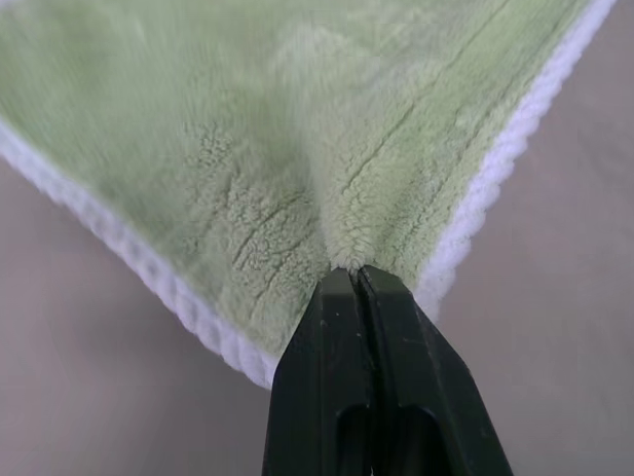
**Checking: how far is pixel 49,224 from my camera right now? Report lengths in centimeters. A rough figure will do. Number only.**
12

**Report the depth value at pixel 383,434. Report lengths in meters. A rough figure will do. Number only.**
0.06

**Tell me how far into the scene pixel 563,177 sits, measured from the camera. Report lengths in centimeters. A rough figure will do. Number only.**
21

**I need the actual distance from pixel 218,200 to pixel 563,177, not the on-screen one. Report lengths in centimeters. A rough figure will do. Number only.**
18

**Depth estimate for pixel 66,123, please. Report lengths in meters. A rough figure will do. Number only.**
0.13

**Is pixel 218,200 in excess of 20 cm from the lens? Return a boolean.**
False

